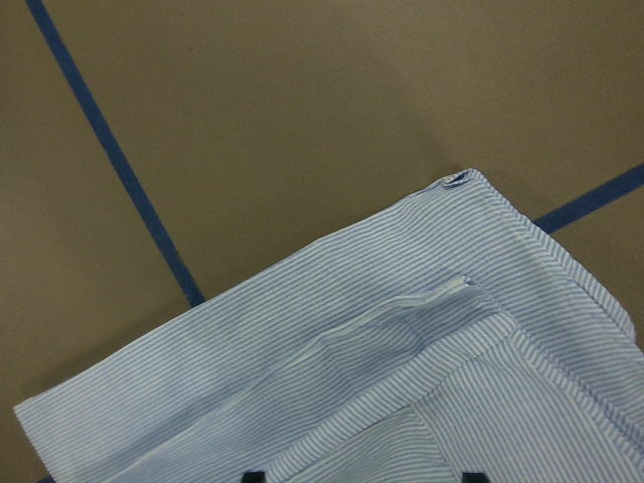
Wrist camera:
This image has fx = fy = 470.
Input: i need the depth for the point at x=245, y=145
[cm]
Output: 26.3 cm
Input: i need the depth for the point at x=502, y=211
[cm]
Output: 23.3 cm
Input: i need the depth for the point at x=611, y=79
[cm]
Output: 22.8 cm
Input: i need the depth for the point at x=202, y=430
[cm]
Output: 27.3 cm
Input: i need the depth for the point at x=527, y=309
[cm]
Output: 22.8 cm
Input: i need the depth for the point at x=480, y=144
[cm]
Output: 23.9 cm
